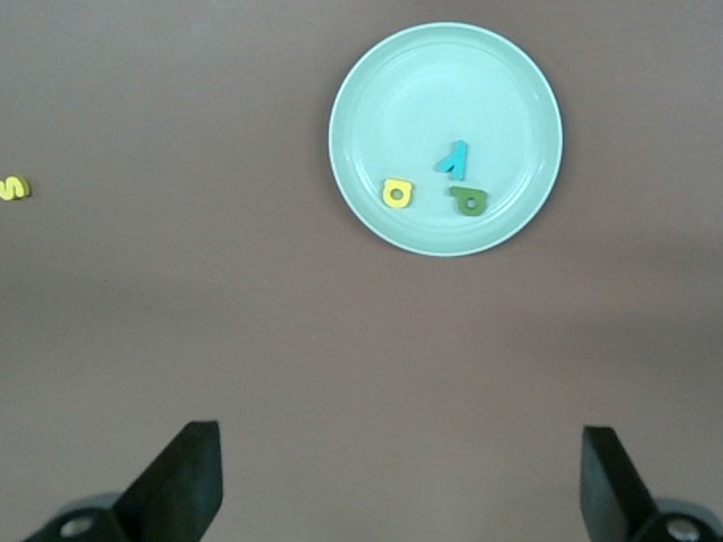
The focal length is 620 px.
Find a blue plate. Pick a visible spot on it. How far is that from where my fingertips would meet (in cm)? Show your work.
Where the fingertips would meet: at (406, 439), depth ≈ 16.4 cm
Blue plate: at (445, 118), depth ≈ 54.0 cm
Forward = object depth − fingertip depth = 54.0 − 16.4 = 37.6 cm
Right of the fingertips ≈ 0.9 cm
Down from the fingertips ≈ -14.5 cm
Distance = √(forward² + right² + down²) = √(37.6² + 0.9² + (-14.5)²) = 40.3 cm
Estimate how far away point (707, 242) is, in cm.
56.0
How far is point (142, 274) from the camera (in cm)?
57.9
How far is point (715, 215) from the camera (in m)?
0.56
